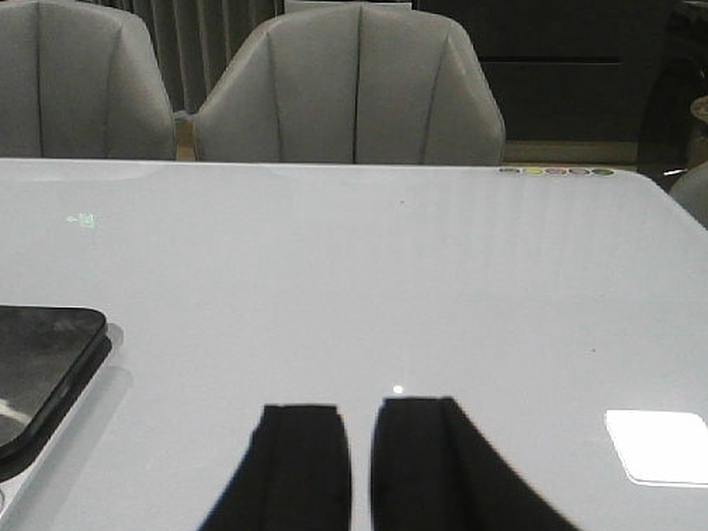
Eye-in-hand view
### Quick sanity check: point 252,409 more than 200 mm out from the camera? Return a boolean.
True

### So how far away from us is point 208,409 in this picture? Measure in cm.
42.2 cm

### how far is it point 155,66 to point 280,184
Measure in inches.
17.2 in

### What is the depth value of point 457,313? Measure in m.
0.534 m

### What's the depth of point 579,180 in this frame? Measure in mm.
819 mm

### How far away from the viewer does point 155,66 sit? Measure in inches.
43.2 in

